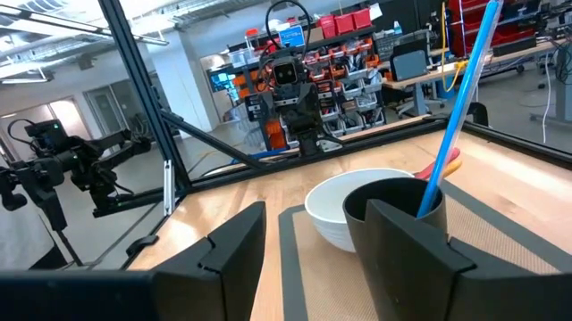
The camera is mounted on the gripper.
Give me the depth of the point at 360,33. approximately 6.9 ft
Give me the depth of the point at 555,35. approximately 6.8 ft
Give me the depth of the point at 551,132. approximately 7.8 ft
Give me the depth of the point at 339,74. approximately 7.3 ft
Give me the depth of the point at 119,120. approximately 16.1 ft
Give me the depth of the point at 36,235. approximately 7.1 ft
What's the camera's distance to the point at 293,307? approximately 1.1 ft
